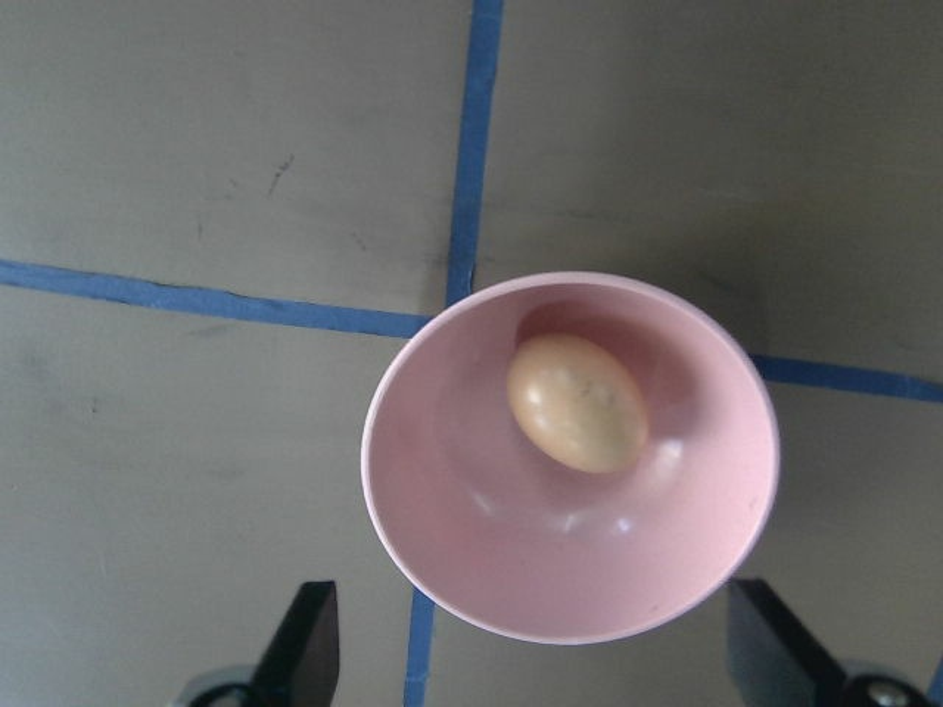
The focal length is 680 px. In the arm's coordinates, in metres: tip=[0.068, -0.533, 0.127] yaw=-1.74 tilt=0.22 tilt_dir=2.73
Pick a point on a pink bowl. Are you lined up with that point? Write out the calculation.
Pink bowl: at (485, 560)
Going straight down, the gripper lands at: (522, 433)
Offset right in the picture ≈ -0.014 m
Offset up in the picture ≈ -0.050 m
Picture right, in the arm's axes = (cos(yaw), sin(yaw)) = (cos(-1.74), sin(-1.74)) = (-0.168, -0.986)
Picture up, in the arm's axes = (-sin(yaw), cos(yaw)) = (0.986, -0.168)
Move = offset right × picture right + offset up × picture up = -0.014 × (-0.168, -0.986) + (-0.050) × (0.986, -0.168) = (-0.047, 0.022) m
Goal = tip + move = (0.068, -0.533) + (-0.047, 0.022) = (0.021, -0.511) m
Length of the move = √((-0.047)² + 0.022²) = 0.052 m
Lined up (within 0.02 m)? 0.052 ≥ 0.02, so no
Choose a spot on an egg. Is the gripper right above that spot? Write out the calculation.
Egg: at (578, 401)
Going straight down, the gripper lands at: (522, 433)
Offset right in the picture ≈ 0.020 m
Offset up in the picture ≈ 0.016 m
Picture right, in the arm's axes = (cos(yaw), sin(yaw)) = (cos(-1.74), sin(-1.74)) = (-0.168, -0.986)
Picture up, in the arm's axes = (-sin(yaw), cos(yaw)) = (0.986, -0.168)
Move = offset right × picture right + offset up × picture up = 0.020 × (-0.168, -0.986) + 0.016 × (0.986, -0.168) = (0.012, -0.022) m
Goal = tip + move = (0.068, -0.533) + (0.012, -0.022) = (0.080, -0.555) m
Length of the move = √(0.012² + (-0.022)²) = 0.025 m
Lined up (within 0.02 m)? 0.025 ≥ 0.02, so no
